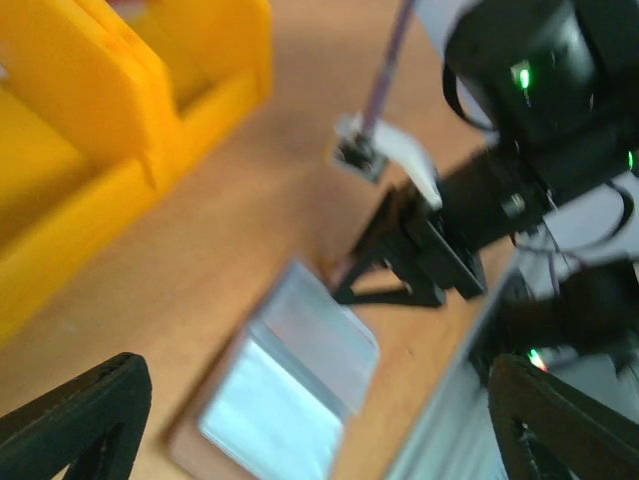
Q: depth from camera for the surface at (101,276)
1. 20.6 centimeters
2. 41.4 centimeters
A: 1
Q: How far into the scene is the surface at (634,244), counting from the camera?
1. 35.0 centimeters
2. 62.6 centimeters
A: 2
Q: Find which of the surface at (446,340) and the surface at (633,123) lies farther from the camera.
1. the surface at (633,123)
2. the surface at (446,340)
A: 2
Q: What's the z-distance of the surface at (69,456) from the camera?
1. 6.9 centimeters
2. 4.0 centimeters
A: 1
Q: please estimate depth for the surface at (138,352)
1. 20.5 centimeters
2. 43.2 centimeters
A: 1
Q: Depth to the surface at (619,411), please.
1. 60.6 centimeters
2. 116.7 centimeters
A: 1
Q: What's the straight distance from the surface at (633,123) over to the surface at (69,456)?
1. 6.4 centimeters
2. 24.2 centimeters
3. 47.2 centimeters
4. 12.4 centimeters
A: 2
